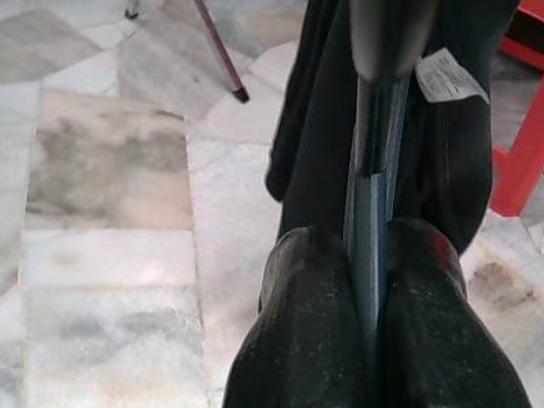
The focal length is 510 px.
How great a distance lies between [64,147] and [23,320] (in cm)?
38.0

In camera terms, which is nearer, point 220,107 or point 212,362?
point 212,362

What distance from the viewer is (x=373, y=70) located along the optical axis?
6.9cm

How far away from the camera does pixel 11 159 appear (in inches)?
43.33

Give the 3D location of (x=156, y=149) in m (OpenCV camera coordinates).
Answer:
(-0.238, -0.114, 1.096)

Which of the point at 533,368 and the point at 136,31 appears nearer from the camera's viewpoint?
the point at 533,368

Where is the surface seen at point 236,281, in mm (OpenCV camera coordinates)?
(-61, 139, 914)

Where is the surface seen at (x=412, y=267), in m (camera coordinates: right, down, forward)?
(0.021, 0.009, 0.073)

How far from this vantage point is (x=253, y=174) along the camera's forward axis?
1047mm

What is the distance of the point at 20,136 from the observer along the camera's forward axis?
113.5 cm

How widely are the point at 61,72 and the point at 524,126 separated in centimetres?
102.3

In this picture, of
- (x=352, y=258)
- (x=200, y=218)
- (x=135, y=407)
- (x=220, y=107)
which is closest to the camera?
(x=352, y=258)

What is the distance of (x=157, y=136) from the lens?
43.95 inches

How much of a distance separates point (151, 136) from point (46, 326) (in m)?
0.436

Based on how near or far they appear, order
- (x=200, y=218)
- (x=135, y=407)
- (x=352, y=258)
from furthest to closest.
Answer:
(x=200, y=218) → (x=135, y=407) → (x=352, y=258)

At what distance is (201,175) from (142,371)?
0.398 m

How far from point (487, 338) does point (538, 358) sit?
91.7 centimetres

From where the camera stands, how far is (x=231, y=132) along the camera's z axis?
3.645 feet

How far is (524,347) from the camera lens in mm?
841

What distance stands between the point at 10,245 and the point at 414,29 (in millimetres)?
1050

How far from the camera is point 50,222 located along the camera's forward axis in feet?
3.303

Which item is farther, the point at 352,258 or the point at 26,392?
the point at 26,392

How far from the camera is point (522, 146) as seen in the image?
873mm
